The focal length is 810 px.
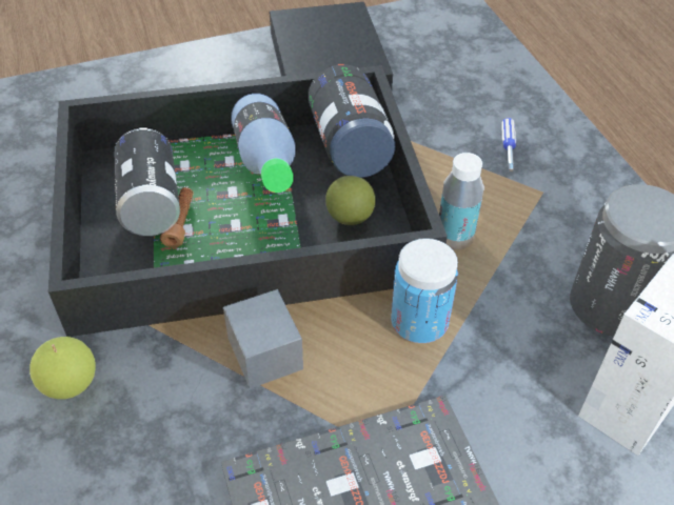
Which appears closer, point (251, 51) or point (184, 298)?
point (184, 298)

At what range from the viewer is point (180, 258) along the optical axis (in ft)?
2.91

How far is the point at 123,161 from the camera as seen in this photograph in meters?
0.89

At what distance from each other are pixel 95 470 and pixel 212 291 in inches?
8.06

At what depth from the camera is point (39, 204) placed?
96.5 cm

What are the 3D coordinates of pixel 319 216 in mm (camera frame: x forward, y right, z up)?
(951, -20, 43)

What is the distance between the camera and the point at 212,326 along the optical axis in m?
0.85

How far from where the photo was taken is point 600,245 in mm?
774

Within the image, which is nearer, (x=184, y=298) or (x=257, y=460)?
(x=257, y=460)

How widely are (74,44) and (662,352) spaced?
95.71 inches

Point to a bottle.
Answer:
(461,201)

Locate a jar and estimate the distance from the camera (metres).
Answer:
(622, 255), 0.754 metres

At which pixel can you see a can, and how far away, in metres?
(145,183), 0.842 metres

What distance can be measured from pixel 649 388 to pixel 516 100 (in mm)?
526

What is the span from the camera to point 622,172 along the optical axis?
1010mm

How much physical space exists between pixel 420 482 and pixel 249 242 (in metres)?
0.33

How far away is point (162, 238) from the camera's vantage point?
0.89 m

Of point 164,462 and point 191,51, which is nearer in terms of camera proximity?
point 164,462

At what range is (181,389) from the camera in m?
0.80

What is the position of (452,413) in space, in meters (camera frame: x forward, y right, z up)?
(0.765, 0.109, -0.153)
